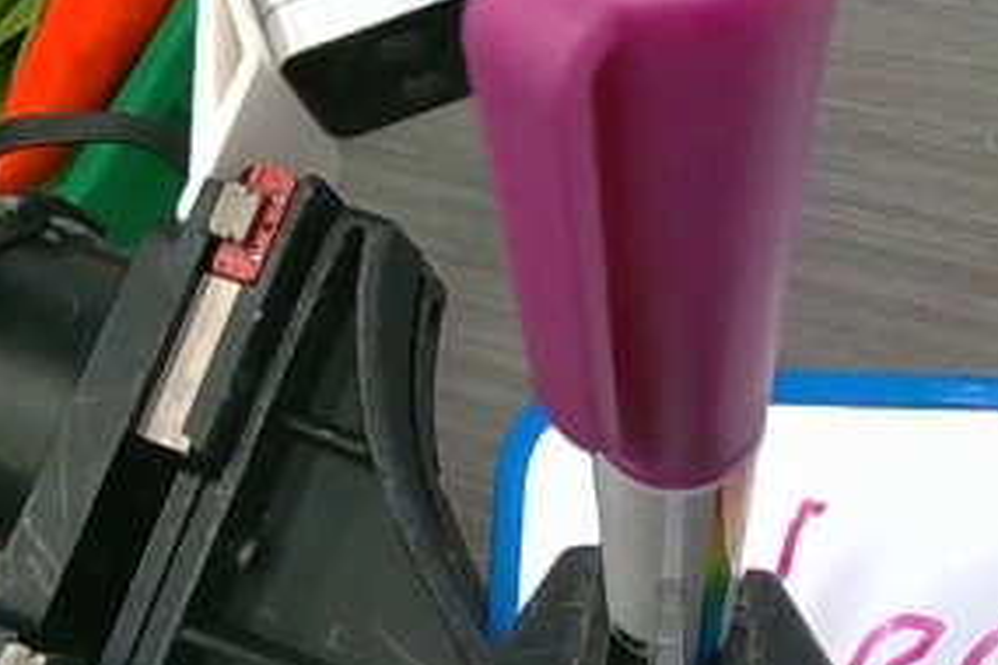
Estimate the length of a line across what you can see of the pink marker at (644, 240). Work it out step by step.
True span: about 1.4 cm
Endpoints: (502, 216), (789, 266)
Span in the image = sqrt((789 - 502)^2 + (266 - 216)^2) = 291 px
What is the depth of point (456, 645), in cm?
23.0
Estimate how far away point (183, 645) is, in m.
0.220
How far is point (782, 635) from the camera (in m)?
0.119
